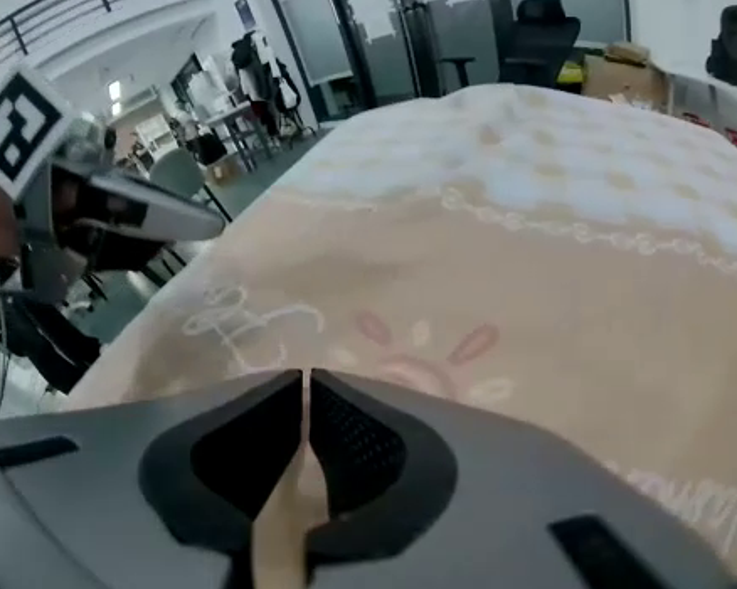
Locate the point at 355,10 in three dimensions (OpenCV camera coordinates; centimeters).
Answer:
(6.4, -285.8, 167.0)

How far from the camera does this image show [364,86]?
2.37m

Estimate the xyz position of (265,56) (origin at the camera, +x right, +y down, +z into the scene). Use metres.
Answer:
(-1.086, -2.795, 2.020)

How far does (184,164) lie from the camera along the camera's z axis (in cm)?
102.1

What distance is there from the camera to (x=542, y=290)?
0.14 meters

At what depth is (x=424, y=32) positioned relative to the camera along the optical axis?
5.331 feet

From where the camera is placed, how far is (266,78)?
7.223 ft

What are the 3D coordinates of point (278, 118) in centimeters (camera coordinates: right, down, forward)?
(-116.6, -243.6, 283.9)

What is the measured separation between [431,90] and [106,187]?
2.88 m

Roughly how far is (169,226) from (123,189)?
0.136 ft

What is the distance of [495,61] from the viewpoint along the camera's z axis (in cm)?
158.5

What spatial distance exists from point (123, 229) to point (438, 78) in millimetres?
2840

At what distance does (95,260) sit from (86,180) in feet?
0.21

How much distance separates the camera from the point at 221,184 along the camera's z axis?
267.7 centimetres

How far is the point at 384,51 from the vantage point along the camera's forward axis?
1.96 meters

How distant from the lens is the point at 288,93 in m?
2.32
